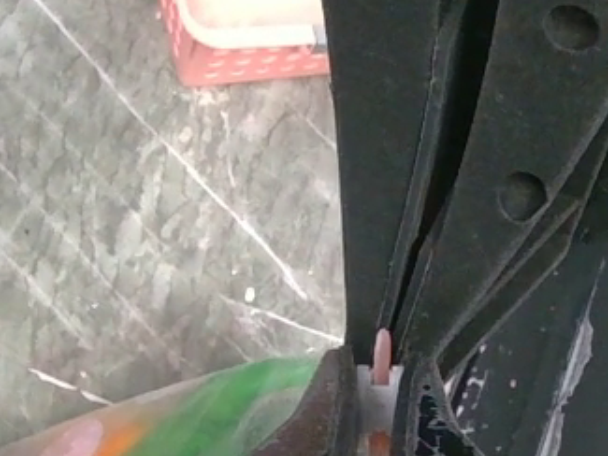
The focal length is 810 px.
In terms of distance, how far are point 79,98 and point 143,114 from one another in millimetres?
34

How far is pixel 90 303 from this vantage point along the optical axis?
444 millimetres

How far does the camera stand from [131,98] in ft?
1.568

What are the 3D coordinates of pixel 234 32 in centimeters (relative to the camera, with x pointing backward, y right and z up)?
(-41.3, -3.2, 9.5)

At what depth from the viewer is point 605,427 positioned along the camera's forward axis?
497 millimetres

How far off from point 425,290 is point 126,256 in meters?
0.328

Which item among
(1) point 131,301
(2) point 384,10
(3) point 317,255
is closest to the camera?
(2) point 384,10

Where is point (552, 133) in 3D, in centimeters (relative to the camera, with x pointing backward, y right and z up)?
(-12.3, 3.9, 1.5)

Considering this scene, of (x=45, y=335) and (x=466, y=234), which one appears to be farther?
(x=45, y=335)

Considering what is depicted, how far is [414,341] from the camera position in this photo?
15.2cm

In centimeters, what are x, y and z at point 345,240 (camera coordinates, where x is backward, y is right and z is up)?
(-15.2, 0.8, -0.2)

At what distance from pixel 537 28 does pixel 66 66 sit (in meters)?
0.400

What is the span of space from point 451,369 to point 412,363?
48 mm

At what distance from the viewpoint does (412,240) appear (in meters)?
0.146

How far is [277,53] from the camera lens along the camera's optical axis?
0.454 metres

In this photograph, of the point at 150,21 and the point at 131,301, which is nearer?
the point at 131,301

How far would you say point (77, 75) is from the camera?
0.474 m

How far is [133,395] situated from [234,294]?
0.076 metres

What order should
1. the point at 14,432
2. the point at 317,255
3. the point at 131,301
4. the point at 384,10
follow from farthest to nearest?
the point at 317,255 → the point at 131,301 → the point at 14,432 → the point at 384,10

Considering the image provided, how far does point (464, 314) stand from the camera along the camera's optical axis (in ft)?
0.483

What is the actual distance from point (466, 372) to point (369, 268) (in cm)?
35.7

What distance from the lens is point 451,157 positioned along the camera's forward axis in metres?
0.141

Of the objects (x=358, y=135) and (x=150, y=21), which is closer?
(x=358, y=135)
